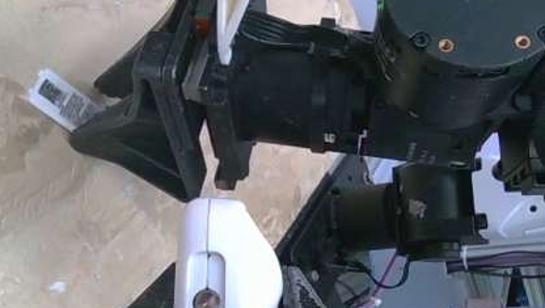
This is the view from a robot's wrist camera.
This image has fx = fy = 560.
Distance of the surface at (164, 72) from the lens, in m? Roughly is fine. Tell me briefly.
0.22 metres or so.
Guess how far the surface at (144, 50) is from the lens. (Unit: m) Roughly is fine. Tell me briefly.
I'd estimate 0.22 metres.
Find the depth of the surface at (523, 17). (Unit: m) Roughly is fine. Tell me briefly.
That's 0.17 metres.
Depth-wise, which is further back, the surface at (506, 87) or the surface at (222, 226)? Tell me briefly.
The surface at (506, 87), it's more distant.
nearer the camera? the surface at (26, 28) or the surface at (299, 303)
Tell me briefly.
The surface at (299, 303) is closer.
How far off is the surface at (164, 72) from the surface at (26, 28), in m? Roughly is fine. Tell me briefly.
The distance is about 0.13 metres.
